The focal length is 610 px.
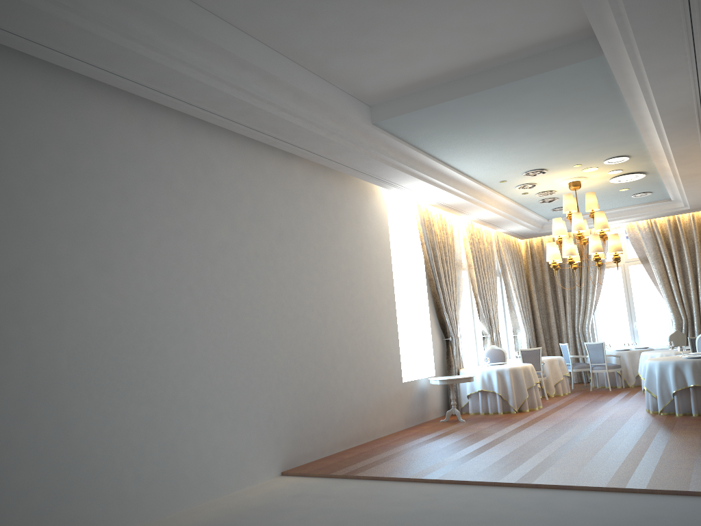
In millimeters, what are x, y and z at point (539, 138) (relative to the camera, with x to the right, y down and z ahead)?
(2864, -1880, 9187)

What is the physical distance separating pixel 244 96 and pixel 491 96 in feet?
9.99

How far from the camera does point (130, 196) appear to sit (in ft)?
19.8

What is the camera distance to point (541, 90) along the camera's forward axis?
24.2ft

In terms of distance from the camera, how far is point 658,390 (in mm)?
9538

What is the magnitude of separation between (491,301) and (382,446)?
21.7ft

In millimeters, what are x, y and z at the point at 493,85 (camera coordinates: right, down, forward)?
(1685, -2089, 7166)

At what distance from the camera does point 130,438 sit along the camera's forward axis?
222 inches

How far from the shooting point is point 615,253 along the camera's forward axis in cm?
1162

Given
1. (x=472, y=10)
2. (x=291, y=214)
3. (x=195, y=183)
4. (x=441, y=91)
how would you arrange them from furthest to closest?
1. (x=291, y=214)
2. (x=441, y=91)
3. (x=195, y=183)
4. (x=472, y=10)

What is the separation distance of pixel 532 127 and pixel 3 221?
677 centimetres

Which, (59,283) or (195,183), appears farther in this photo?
(195,183)

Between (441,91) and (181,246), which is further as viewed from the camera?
(441,91)

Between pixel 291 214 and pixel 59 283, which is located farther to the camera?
pixel 291 214

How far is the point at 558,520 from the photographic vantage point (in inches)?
188

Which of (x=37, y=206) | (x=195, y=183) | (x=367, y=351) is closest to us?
(x=37, y=206)

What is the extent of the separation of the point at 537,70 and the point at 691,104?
2182 millimetres

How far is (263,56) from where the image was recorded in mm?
6161

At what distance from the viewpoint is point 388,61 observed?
6.81m

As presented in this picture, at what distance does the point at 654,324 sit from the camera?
2152 centimetres

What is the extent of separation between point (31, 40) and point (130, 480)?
12.7ft

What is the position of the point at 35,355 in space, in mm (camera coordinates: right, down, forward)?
(-2579, 755, 4977)

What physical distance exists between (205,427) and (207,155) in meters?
3.05
